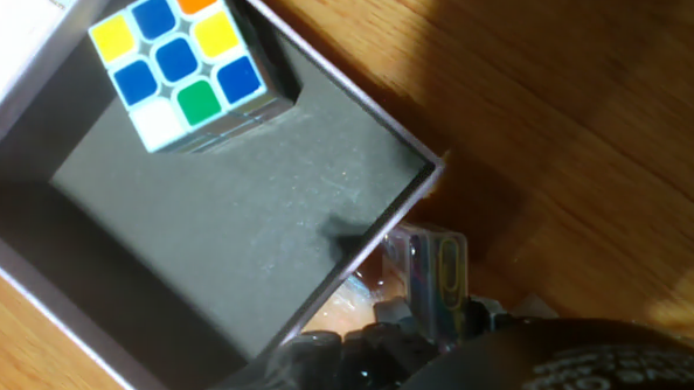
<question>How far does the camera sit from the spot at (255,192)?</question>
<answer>around 265 millimeters</answer>
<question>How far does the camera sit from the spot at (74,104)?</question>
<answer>around 245 millimeters</answer>
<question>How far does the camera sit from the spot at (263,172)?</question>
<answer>around 264 millimeters</answer>
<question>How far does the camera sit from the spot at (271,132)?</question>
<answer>around 262 millimeters</answer>
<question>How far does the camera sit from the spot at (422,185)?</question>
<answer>around 191 millimeters</answer>
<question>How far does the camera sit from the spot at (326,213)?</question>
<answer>around 262 millimeters</answer>
